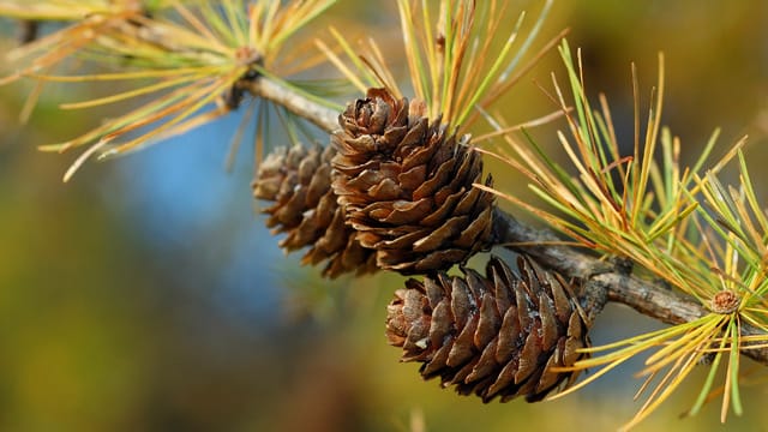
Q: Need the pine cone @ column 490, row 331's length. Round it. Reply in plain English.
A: Best guess, 3 centimeters.
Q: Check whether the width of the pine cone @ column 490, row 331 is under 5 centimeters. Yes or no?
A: yes
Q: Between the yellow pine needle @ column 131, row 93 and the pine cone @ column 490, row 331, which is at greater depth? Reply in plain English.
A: The yellow pine needle is deeper.
